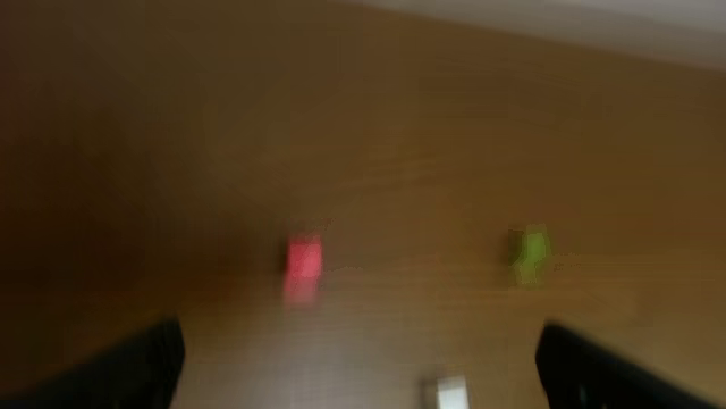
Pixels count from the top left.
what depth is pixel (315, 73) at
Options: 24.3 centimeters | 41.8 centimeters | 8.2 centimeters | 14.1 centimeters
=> 41.8 centimeters
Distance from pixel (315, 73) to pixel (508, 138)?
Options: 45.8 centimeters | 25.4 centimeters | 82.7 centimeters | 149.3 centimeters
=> 25.4 centimeters
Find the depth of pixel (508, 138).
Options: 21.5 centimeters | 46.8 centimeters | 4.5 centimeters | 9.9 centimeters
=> 46.8 centimeters
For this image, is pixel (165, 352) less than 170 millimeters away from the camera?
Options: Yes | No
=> Yes
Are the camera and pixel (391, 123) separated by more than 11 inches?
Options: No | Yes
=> Yes
